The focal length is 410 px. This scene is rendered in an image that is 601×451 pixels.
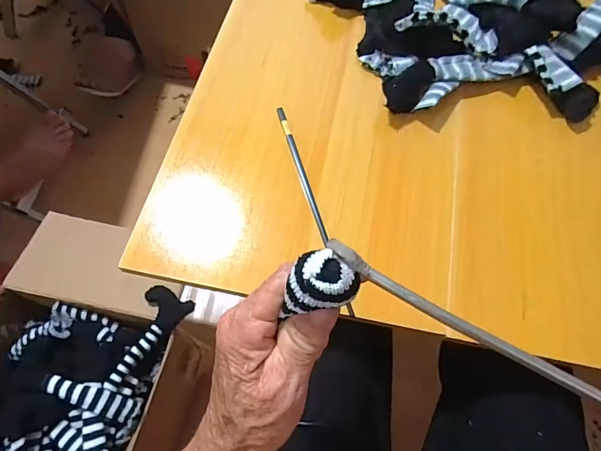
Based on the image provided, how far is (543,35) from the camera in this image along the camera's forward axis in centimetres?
44.4

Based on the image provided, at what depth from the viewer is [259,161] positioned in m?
0.42

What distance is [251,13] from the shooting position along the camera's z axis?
52.2 cm

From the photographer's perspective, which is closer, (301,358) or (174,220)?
(301,358)

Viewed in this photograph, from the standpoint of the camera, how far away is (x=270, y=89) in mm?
463

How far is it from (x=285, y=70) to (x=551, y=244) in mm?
337

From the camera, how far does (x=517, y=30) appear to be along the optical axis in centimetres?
45.4

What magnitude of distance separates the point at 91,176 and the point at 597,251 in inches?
41.51

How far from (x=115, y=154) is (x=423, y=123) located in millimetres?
891

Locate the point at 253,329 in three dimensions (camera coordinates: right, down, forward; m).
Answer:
(-0.024, 0.054, 0.210)

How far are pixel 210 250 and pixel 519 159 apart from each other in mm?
329

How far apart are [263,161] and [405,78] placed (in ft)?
0.56

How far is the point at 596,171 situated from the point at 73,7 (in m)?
1.51

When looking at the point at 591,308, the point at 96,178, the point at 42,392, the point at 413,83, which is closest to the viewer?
the point at 591,308

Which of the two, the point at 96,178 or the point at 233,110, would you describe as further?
the point at 96,178

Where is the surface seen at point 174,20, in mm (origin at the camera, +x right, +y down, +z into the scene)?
(-322, -525, 1041)

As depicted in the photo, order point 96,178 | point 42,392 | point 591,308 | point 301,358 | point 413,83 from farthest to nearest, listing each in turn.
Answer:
point 96,178
point 42,392
point 413,83
point 591,308
point 301,358

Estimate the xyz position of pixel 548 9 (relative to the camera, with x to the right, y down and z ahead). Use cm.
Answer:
(27.5, -24.0, 45.1)

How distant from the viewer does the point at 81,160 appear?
101.7 centimetres

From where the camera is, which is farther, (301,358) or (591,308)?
(591,308)

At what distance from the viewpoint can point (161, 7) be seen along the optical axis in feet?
3.33

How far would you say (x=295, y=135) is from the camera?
435 millimetres

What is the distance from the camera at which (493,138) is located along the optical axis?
1.432 feet
